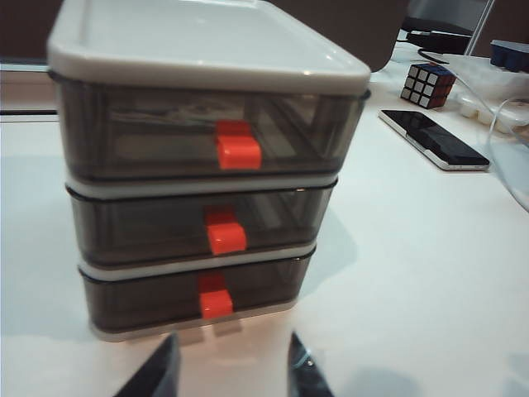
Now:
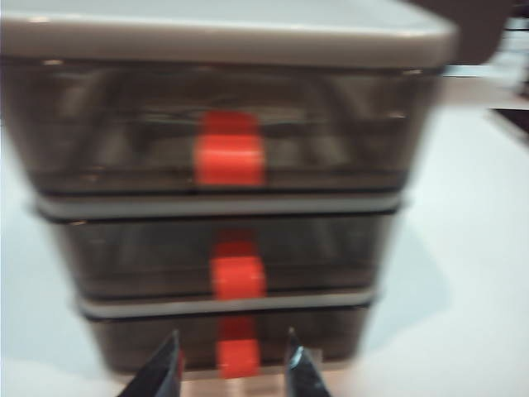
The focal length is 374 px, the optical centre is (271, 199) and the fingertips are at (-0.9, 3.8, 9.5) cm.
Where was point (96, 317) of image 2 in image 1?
[103, 280]
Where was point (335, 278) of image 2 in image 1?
[288, 237]
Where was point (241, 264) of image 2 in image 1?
[229, 228]
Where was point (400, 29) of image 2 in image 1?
[343, 71]
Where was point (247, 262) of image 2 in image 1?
[234, 227]
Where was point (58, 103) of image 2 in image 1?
[100, 113]
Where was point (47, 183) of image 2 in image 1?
[88, 171]
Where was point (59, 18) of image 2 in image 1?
[106, 57]
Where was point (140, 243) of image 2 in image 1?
[140, 219]
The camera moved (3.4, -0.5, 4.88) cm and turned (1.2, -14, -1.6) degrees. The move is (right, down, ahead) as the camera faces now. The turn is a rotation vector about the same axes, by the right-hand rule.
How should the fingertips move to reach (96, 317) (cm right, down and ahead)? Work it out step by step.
Match in image 1: (103, 280)
Lens distortion: small
Corrected for the turn = (103, 280) rotated by (-1.2, 14, 1.6) degrees = (201, 279)
Shift in x = 201 - 96 = 105 px
Pixels from centre = 201 - 271 = -70 px
Depth = (focal length * move right - pixels from centre * move ahead) / shift = (374 * 3.4 - (-70) * 4.88) / 105 = (1271.6 - (-341.6)) / 105 = 1613.2 / 105 = 15.4 cm
Right of the camera = (x - centre x) * depth / focal length = (96 - 271) * 15.4 / 374 = -7.2 cm
Down from the camera = (y - centre y) * depth / focal length = (317 - 199) * 15.4 / 374 = 4.9 cm
Offset = (right, down, depth) - fingertips = (-7.2, 4.9, 15.4) - (-0.9, 3.8, 9.5) = (-6.3, 1.1, 5.9) cm
Between the fingers? no
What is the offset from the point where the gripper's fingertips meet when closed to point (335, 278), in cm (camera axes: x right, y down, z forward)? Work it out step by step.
Match in image 1: (288, 237)
Lens distortion: small
Corrected for the turn = (288, 237) rotated by (-1.2, 14, 1.6) degrees = (381, 249)
Shift in x = 381 - 335 = 46 px
Pixels from centre = 381 - 271 = 110 px
Depth = (focal length * move right - pixels from centre * move ahead) / shift = (374 * 3.4 - 110 * 4.88) / 46 = (1271.6 - 536.8) / 46 = 734.8 / 46 = 16.0 cm
Right of the camera = (x - centre x) * depth / focal length = (335 - 271) * 16.0 / 374 = 2.7 cm
Down from the camera = (y - centre y) * depth / focal length = (278 - 199) * 16.0 / 374 = 3.4 cm
Offset = (right, down, depth) - fingertips = (2.7, 3.4, 16.0) - (-0.9, 3.8, 9.5) = (3.6, -0.4, 6.5) cm
Between the fingers? no
